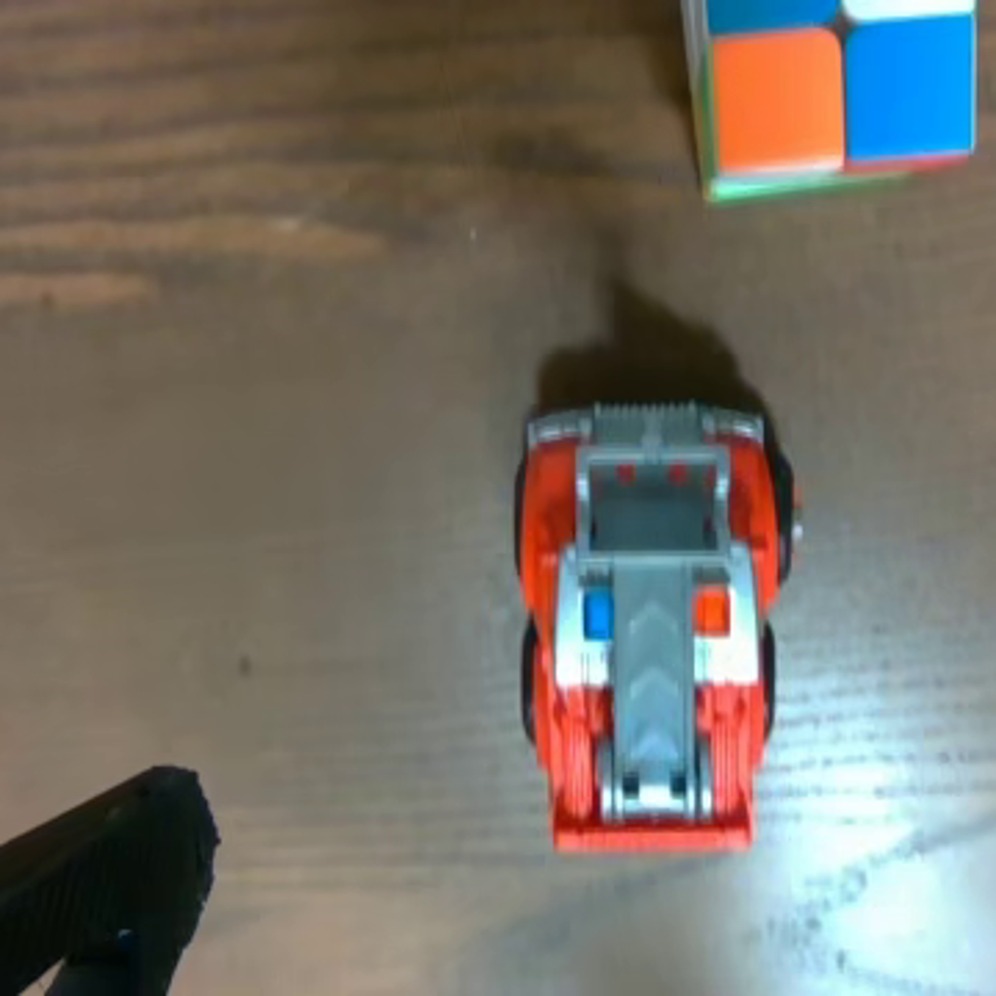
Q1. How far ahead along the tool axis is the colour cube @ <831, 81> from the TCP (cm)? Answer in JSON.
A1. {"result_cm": 11.4}

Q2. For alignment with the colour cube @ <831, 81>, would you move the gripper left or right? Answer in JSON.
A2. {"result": "right"}

